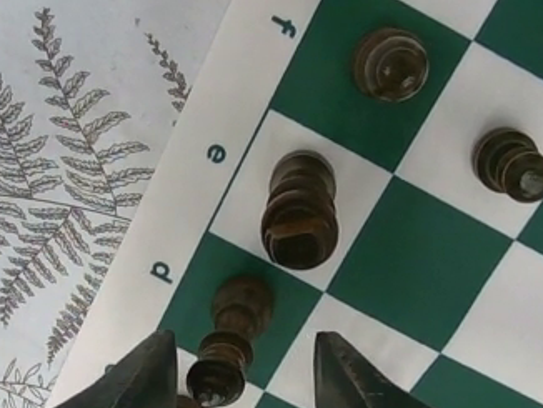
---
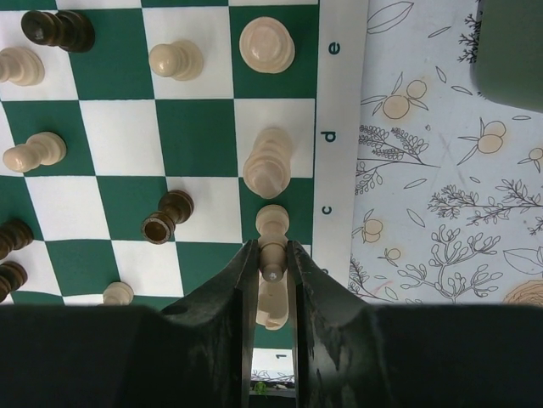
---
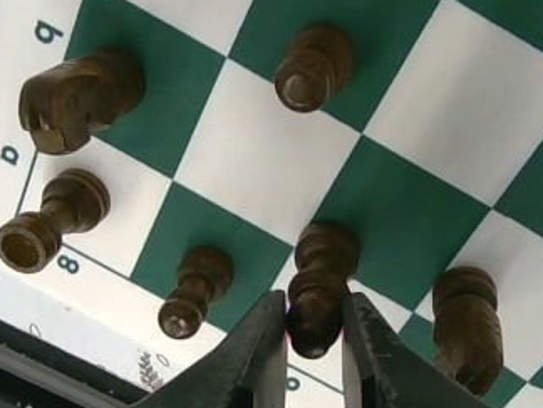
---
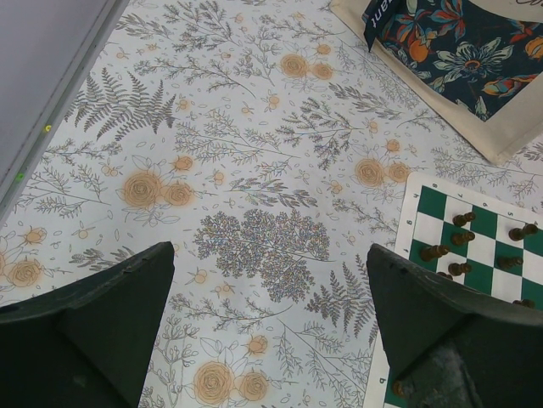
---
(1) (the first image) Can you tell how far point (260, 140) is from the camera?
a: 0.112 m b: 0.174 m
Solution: b
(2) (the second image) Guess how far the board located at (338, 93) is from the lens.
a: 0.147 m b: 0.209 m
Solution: a
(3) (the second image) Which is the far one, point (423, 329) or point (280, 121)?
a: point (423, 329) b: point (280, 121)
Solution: b
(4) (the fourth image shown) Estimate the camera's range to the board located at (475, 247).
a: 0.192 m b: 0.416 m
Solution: b
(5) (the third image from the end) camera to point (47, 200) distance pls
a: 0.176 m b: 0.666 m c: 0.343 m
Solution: a
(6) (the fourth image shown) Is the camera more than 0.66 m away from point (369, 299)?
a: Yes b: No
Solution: b
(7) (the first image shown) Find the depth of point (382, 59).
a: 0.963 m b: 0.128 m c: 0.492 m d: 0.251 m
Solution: b
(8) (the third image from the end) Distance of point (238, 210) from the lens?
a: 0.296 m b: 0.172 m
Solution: b
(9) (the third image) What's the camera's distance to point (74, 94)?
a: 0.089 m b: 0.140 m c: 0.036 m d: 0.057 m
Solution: b
